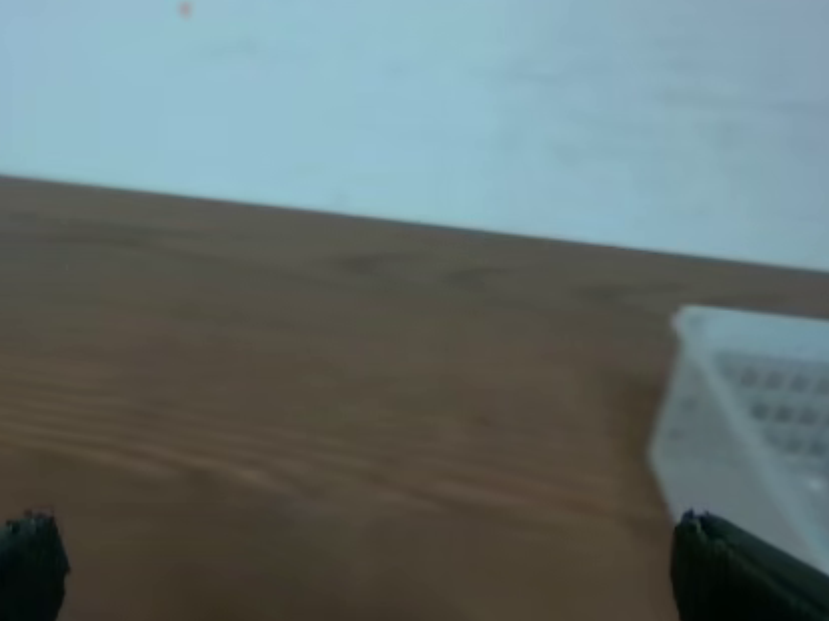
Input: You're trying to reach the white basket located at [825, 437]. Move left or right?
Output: Confirmed: right.
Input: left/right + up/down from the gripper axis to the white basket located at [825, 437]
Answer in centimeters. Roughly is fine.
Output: You'd move 25 centimeters to the right and 14 centimeters down.
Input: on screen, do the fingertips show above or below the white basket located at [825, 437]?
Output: The fingertips appear below the white basket located at [825, 437] in the shot.
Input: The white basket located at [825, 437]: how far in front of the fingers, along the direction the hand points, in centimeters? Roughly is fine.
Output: 22 centimeters more.
